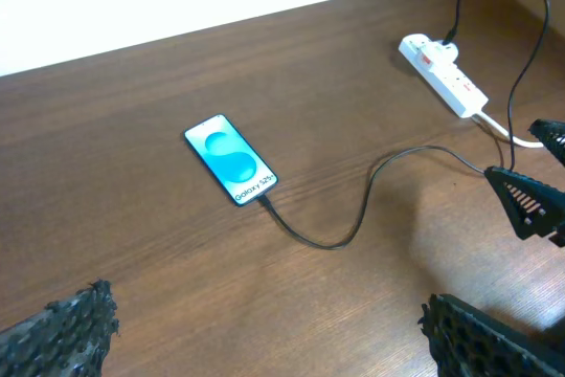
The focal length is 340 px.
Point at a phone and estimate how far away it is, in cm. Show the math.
Position in the image: (246, 177)
Edge pixels: (212, 172), (248, 143)
Apparent size = √((248 − 212)² + (172 − 143)²) = 46 px
Real size ≈ 7.5 cm
Distance from the camera = focal length × real size / apparent size = 340 × 7.5 / 46 = 55.4 cm
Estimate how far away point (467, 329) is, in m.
0.079
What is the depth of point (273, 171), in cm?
53.1
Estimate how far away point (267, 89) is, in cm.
61.2
